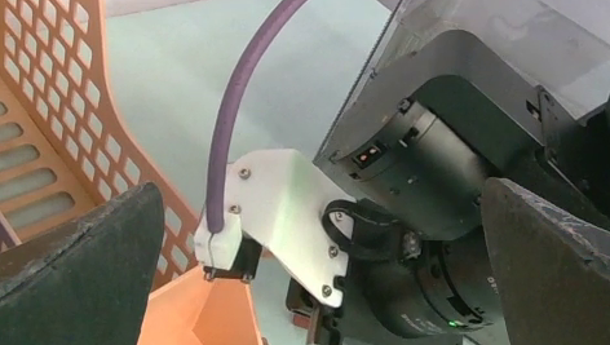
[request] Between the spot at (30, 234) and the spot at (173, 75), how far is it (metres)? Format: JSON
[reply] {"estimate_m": 0.195}
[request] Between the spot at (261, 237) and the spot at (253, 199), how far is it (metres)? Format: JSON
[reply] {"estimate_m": 0.019}
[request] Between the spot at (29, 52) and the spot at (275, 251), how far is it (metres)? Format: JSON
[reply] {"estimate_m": 0.242}
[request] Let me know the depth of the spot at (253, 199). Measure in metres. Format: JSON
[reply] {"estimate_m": 0.257}
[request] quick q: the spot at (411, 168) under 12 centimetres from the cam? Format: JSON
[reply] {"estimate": false}
